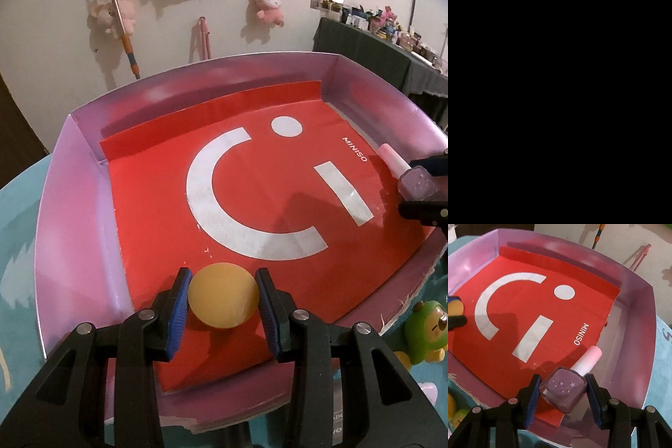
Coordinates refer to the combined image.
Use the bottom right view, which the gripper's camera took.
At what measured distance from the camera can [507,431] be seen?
0.150 ft

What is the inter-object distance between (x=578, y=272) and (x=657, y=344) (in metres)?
0.19

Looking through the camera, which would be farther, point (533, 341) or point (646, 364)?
point (533, 341)

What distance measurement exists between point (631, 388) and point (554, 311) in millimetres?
134

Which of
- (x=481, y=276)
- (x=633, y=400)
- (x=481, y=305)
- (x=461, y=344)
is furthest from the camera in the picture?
(x=481, y=276)

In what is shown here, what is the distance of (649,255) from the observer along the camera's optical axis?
68.2cm

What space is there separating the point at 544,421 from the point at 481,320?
15.0 cm

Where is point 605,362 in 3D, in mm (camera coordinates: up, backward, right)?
(-34, -155, 59)

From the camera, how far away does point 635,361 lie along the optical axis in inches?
4.57

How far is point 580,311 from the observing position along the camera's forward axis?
0.18 m

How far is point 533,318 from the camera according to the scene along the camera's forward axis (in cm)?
16.5

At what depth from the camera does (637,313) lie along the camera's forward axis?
0.532ft

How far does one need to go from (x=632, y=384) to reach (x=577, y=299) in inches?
5.50

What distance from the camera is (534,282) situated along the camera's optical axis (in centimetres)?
19.4

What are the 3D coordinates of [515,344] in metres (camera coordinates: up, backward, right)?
(-0.010, -0.146, -0.053)

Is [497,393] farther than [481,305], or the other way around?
[481,305]

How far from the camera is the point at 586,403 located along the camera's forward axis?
0.13 m
